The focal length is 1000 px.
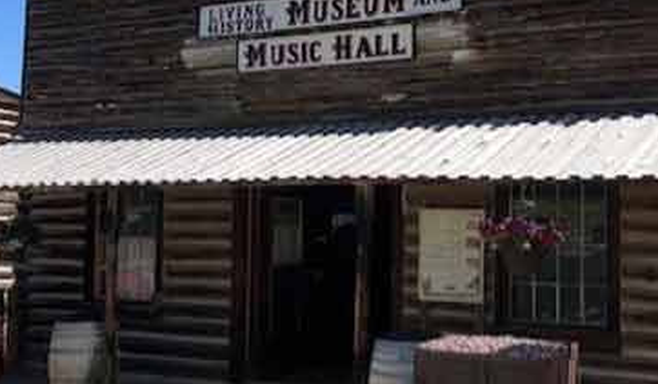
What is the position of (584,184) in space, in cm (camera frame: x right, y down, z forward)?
(243, -7, 950)

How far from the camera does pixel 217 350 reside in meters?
11.6

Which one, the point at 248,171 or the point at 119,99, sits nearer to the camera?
the point at 248,171

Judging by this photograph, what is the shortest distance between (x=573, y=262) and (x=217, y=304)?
4.27 meters

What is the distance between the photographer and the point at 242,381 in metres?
11.5

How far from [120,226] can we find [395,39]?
4.22 m

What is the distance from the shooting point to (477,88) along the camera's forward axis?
10.4 metres

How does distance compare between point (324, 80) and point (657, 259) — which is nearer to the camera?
point (657, 259)

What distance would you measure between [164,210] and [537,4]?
5.03 m

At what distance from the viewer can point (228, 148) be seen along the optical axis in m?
10.9

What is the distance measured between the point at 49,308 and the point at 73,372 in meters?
2.93

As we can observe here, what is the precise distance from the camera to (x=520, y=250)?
27.0ft

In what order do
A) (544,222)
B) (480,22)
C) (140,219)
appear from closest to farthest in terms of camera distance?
(544,222) → (480,22) → (140,219)

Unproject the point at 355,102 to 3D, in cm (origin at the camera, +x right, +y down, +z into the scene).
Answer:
(30, -100, 1117)

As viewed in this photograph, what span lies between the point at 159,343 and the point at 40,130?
358cm

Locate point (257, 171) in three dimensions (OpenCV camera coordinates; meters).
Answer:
(-0.69, -0.19, 9.57)

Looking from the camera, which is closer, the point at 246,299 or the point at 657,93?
the point at 657,93

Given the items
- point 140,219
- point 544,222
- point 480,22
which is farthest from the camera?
point 140,219

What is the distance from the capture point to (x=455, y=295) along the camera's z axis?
10.0 meters

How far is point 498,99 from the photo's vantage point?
1031cm

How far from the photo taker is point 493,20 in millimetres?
10359

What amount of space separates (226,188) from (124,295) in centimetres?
196

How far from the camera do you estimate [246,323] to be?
11.6m
